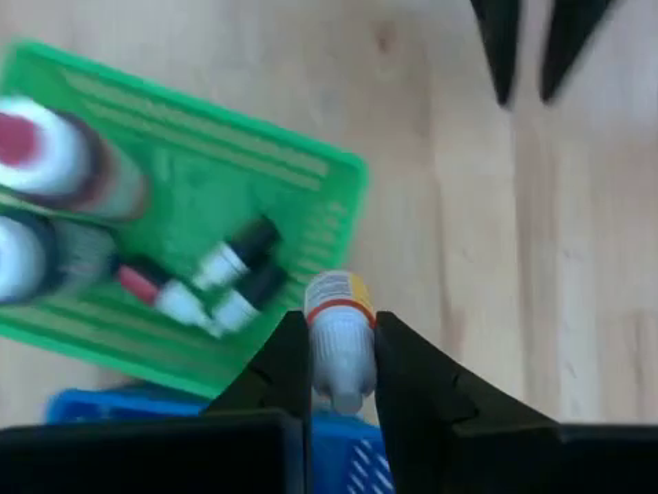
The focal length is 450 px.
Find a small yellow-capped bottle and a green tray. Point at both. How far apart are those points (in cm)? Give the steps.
Small yellow-capped bottle: pixel (337, 329), depth: about 9.4 cm
Green tray: pixel (311, 178), depth: about 21.2 cm
Offset across the image: about 5.1 cm
Depth offset = 21.2 - 9.4 = 11.8 cm
Straight-line distance = sqrt(offset across the image^2 + depth offset^2) = sqrt(5.1^2 + 11.8^2) = 12.9 cm
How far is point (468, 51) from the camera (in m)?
0.249
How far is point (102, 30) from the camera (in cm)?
22.8
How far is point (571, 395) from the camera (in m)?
0.254
